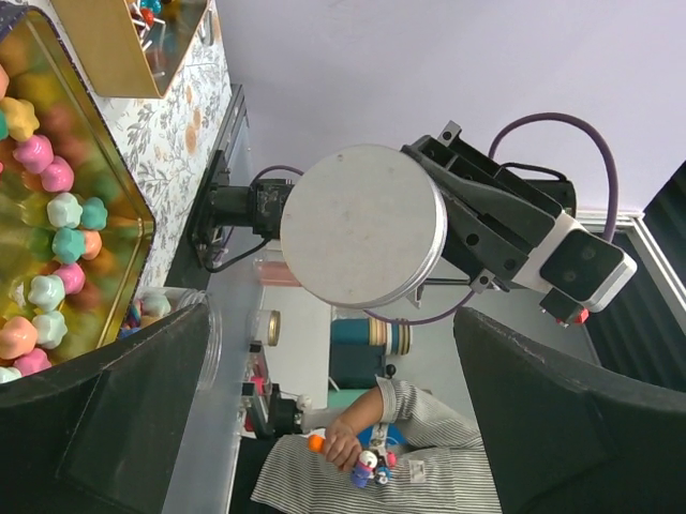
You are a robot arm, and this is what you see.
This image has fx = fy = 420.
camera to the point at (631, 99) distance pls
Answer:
0.778 m
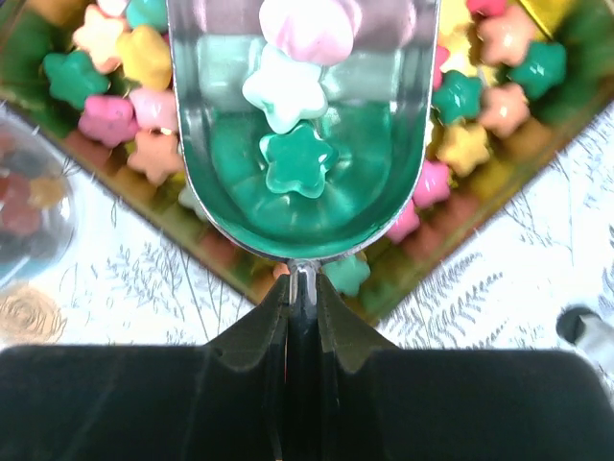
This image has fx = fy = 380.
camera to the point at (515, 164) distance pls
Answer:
0.165 m
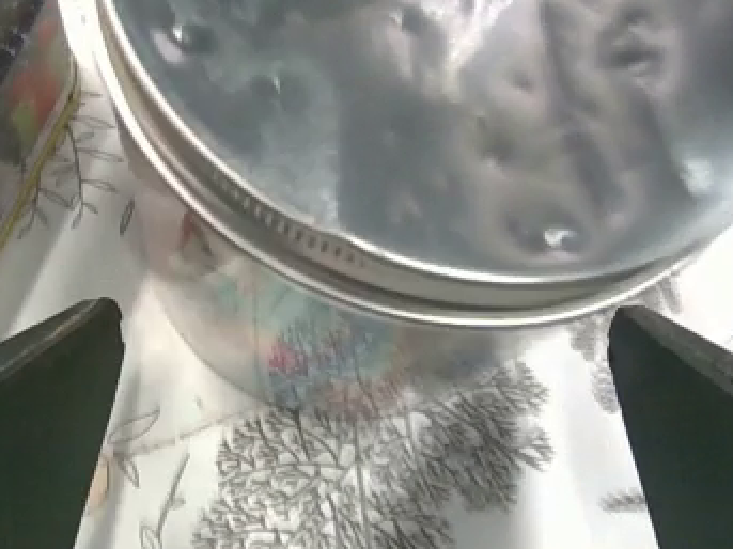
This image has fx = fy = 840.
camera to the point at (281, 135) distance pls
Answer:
0.082 m
